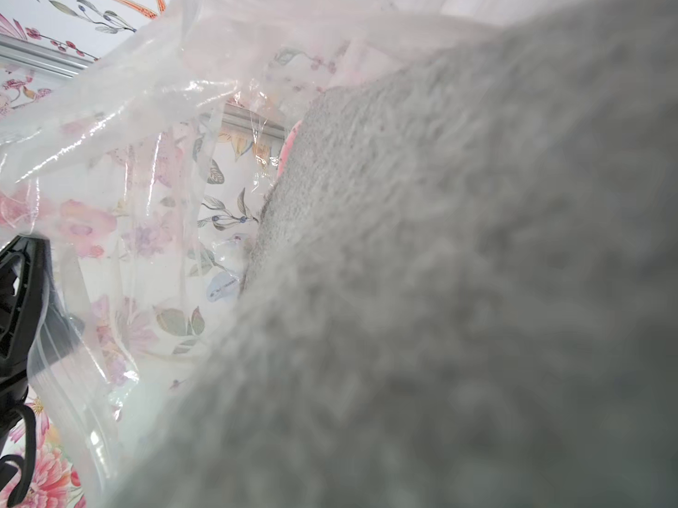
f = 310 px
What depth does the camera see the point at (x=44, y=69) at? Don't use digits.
Twenty inches
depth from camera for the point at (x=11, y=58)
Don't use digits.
Nineteen inches
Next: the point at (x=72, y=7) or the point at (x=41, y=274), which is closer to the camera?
The point at (x=41, y=274)
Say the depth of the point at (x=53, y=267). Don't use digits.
Eight inches
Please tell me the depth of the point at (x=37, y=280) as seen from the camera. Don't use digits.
Eight inches
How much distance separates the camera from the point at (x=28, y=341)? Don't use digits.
Eight inches
